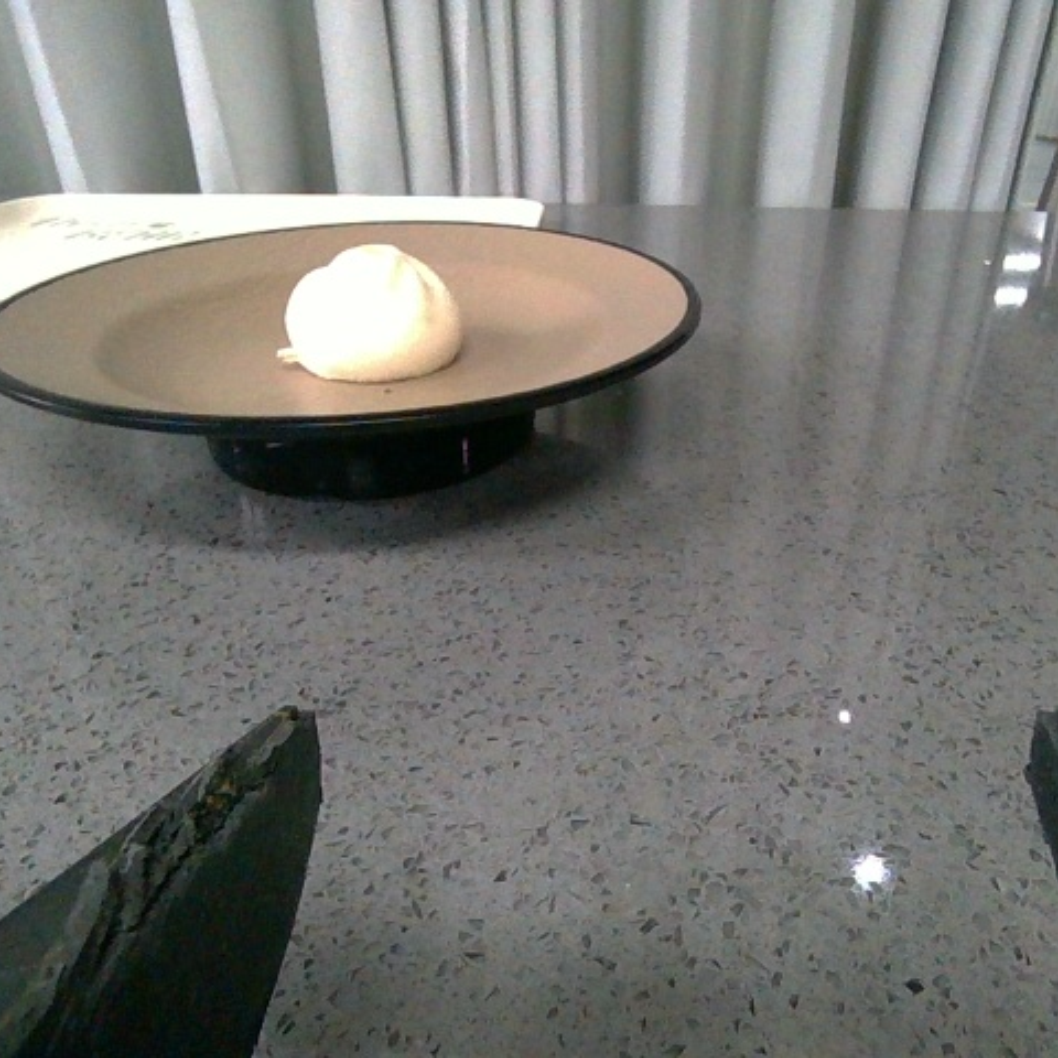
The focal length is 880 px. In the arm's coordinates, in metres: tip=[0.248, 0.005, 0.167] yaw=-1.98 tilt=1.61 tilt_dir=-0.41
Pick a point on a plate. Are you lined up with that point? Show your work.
Plate: pixel (159, 340)
Spot straight below the gripper: (649, 1039)
Offset right in the picture ≈ -0.154 m
Offset up in the picture ≈ 0.214 m
Picture right, in the arm's axes = (cos(yaw), sin(yaw)) = (cos(-1.98), sin(-1.98)) = (-0.398, -0.917)
Picture up, in the arm's axes = (-sin(yaw), cos(yaw)) = (0.917, -0.398)
Move = offset right × picture right + offset up × picture up = -0.154 × (-0.398, -0.917) + 0.214 × (0.917, -0.398) = (0.258, 0.056) m
New position = tip + move = (0.248, 0.005) + (0.258, 0.056) = (0.506, 0.061) m
Distance to move = √(0.258² + 0.056²) = 0.264 m
Lined up (within 0.02 m)? 0.264 ≥ 0.02, so no
